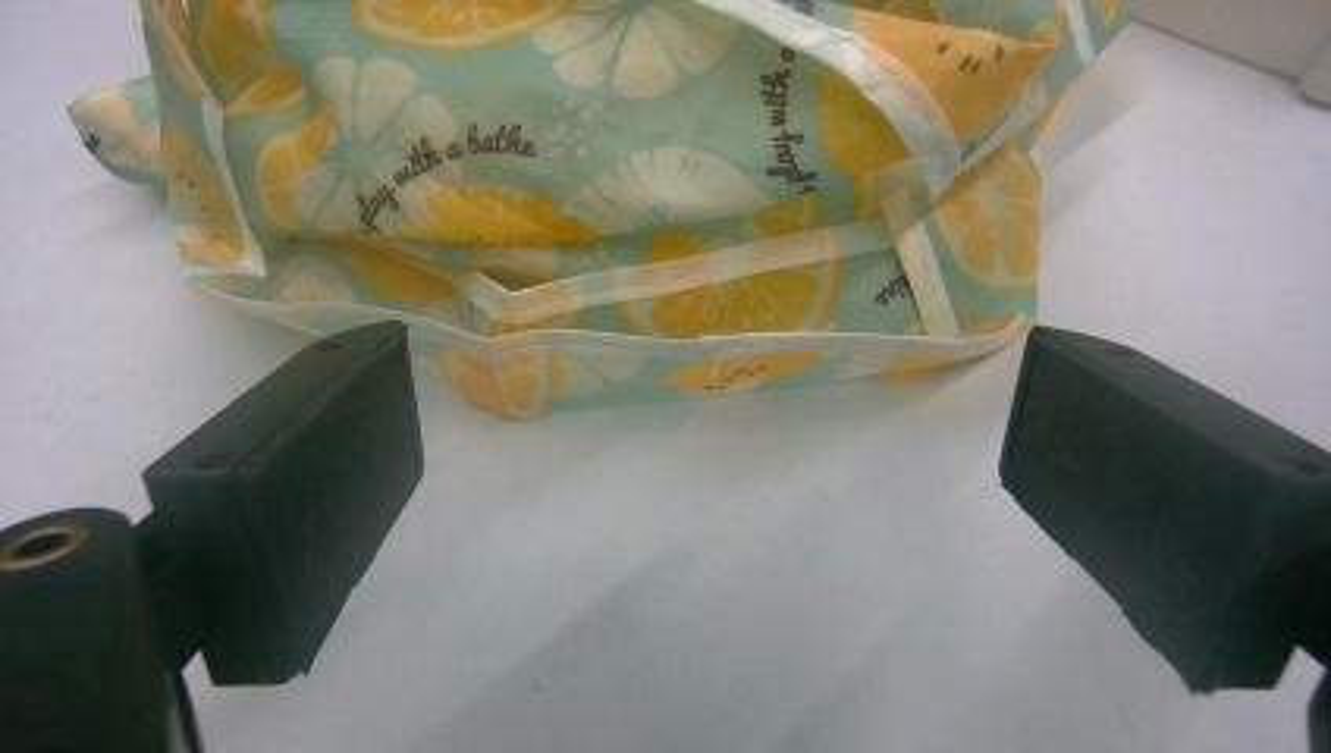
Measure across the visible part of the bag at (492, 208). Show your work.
Actual size: about 21.8 cm
Edges: (171, 208), (1037, 208)
Apparent size = 1037 - 171 = 866 px
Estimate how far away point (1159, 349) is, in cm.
15.7
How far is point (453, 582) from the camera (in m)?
0.129
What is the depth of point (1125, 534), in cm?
7.7
